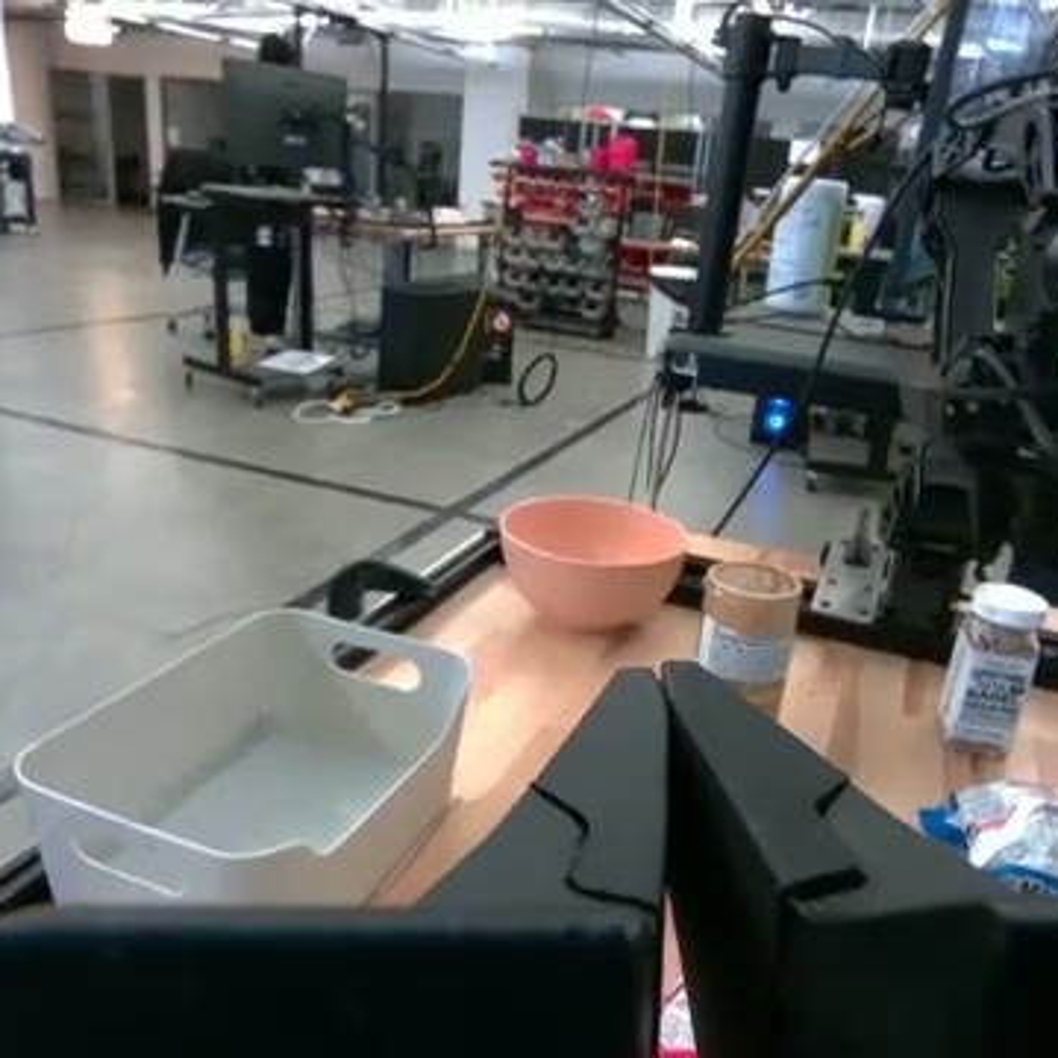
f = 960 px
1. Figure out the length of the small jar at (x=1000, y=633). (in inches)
4.5
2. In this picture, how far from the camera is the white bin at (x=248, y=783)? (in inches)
20.6
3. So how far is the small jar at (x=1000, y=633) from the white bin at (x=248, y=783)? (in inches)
18.1
